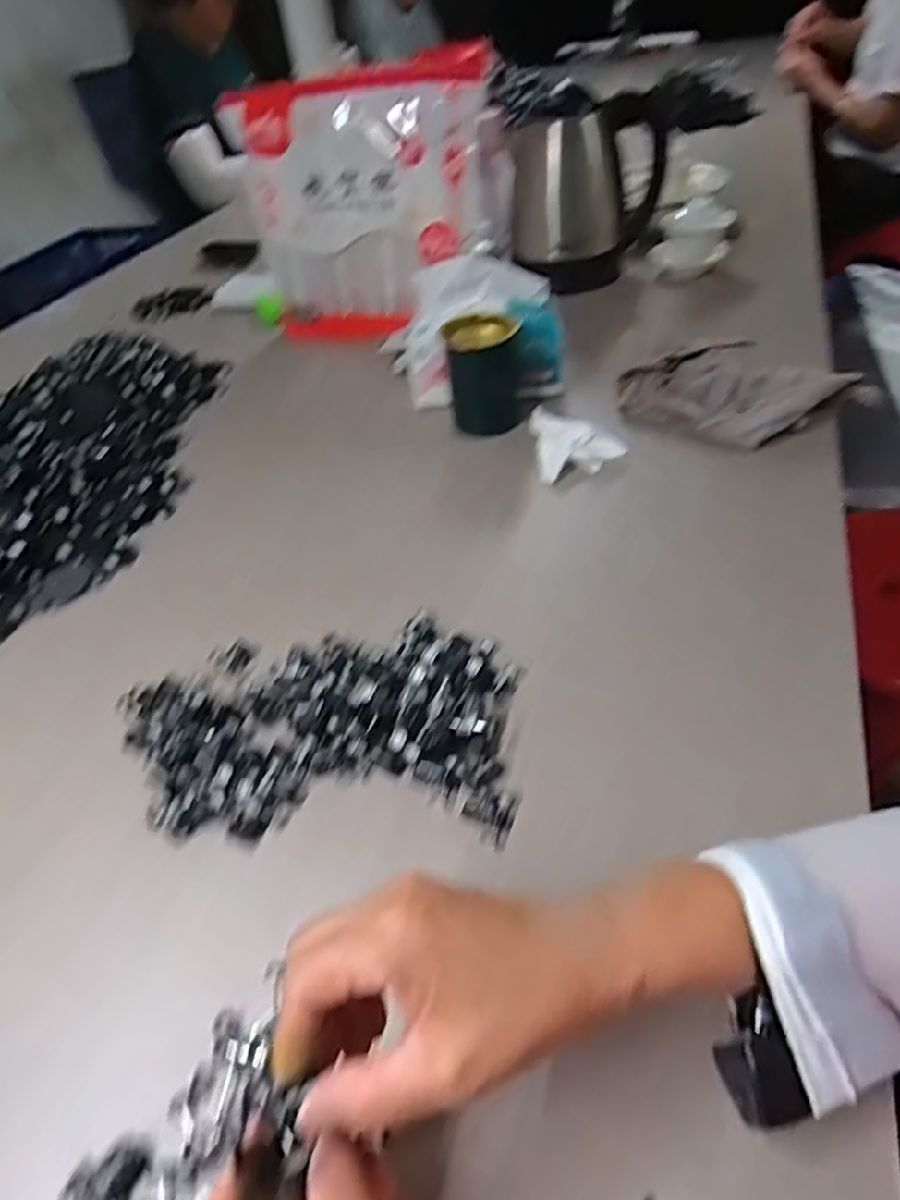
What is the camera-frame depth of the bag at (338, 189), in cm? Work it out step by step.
Edge pixels: (359, 67), (359, 340)
True size parallel to the image plane ≈ 33.6 cm
Apparent size = 340 - 67 = 273 px
Focal length ≈ 680 px
Distance from the camera = focal length × true size / apparent size = 680 × 33.6 / 273 = 83.7 cm
